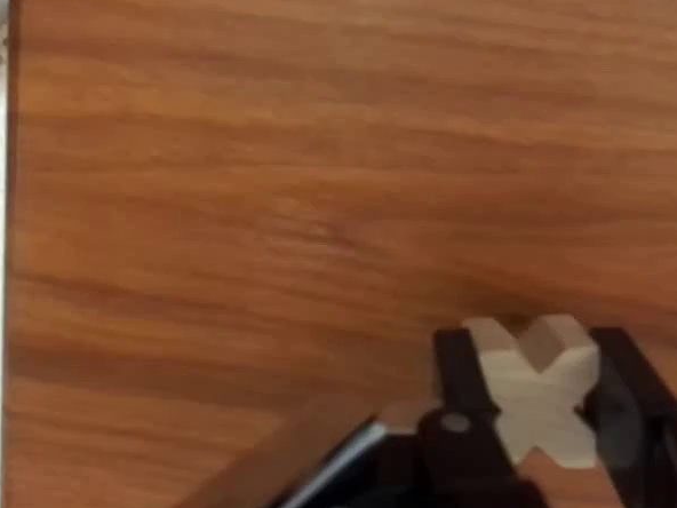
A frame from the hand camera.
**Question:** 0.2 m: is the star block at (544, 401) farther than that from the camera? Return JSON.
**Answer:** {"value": false}

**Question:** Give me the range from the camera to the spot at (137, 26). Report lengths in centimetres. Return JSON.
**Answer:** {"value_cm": 18.7}

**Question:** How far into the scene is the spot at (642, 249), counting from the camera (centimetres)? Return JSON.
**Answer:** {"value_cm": 18.6}

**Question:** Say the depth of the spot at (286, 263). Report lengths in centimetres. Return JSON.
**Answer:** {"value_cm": 19.3}

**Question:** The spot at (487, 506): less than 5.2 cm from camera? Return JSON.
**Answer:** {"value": false}

